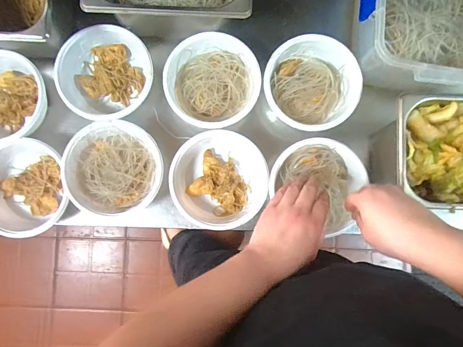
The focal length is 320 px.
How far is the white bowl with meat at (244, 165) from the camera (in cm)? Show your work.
Endpoints: (168, 179), (268, 179)
Actual span ~ 18.5 cm
Apparent span = 268 - 168 = 100 px
Distance from the camera = focal length * actual span / apparent span = 320 * 18.5 / 100 = 59.2 cm
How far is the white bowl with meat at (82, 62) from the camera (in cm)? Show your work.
Endpoints: (53, 72), (153, 72)
Actual span ~ 18.9 cm
Apparent span = 153 - 53 = 100 px
Distance from the camera = focal length * actual span / apparent span = 320 * 18.9 / 100 = 60.5 cm
